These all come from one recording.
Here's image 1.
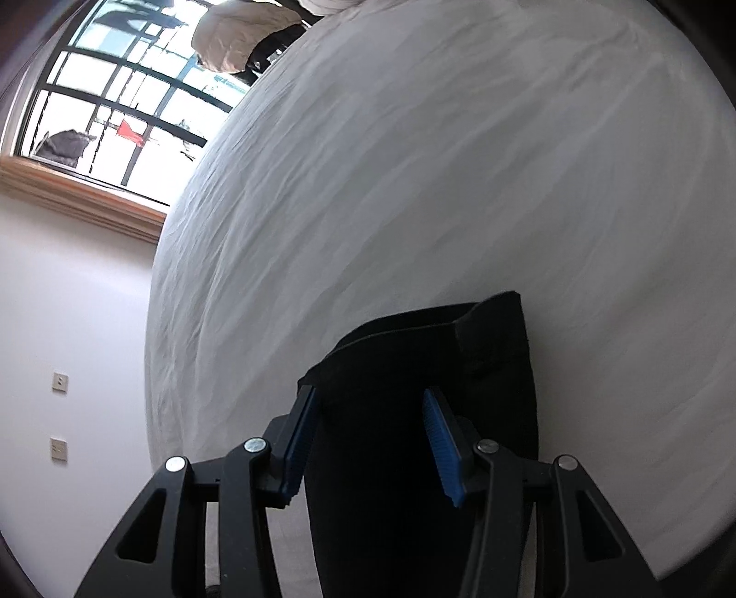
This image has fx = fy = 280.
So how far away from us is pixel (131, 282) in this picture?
Around 138.2cm.
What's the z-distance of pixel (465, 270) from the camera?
The depth is 13.2cm.
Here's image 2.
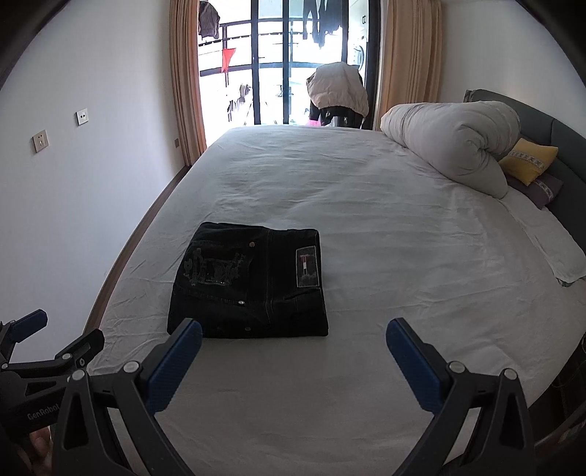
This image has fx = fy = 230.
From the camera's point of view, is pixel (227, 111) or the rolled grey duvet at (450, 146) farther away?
Pixel (227, 111) is farther.
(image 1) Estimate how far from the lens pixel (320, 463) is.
Somewhere near 12.0cm.
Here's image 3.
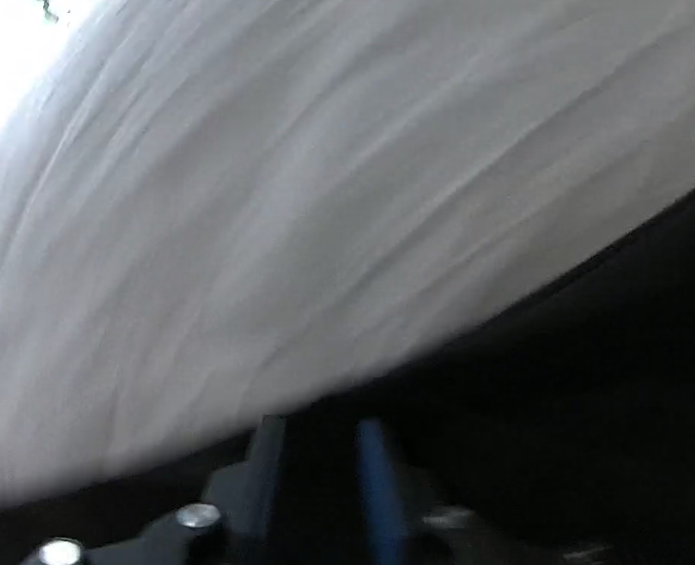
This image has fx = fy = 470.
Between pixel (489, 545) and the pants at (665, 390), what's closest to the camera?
I'd say pixel (489, 545).
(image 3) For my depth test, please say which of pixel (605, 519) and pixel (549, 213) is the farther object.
pixel (549, 213)
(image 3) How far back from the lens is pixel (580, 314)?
Approximately 10.8cm.
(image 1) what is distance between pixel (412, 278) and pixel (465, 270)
Around 3.0cm.
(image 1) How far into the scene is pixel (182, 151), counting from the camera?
It's roughly 175.5cm from the lens.
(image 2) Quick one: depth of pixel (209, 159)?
The camera is 93.9cm from pixel (209, 159).
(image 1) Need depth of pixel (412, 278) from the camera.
It's roughly 15.0cm from the lens.
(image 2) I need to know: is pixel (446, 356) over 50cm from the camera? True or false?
False.
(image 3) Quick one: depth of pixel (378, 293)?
Pixel (378, 293) sits about 14.5cm away.
